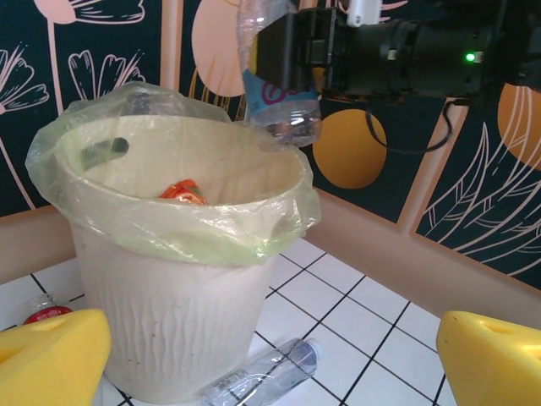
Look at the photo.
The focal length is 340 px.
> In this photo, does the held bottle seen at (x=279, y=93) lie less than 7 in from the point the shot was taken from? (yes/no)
no
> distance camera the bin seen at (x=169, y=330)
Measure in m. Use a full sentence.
The bin seen at (x=169, y=330) has a depth from the camera of 0.339 m.
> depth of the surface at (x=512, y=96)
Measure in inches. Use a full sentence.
The z-distance from the camera to the surface at (x=512, y=96) is 21.2 in.
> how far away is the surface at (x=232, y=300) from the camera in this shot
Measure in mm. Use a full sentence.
The surface at (x=232, y=300) has a depth from the camera of 344 mm.
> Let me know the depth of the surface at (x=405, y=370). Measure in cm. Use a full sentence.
In camera coordinates, the surface at (x=405, y=370) has a depth of 52.0 cm.
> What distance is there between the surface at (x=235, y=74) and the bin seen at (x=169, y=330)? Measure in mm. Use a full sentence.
The straight-line distance between the surface at (x=235, y=74) and the bin seen at (x=169, y=330) is 597 mm.
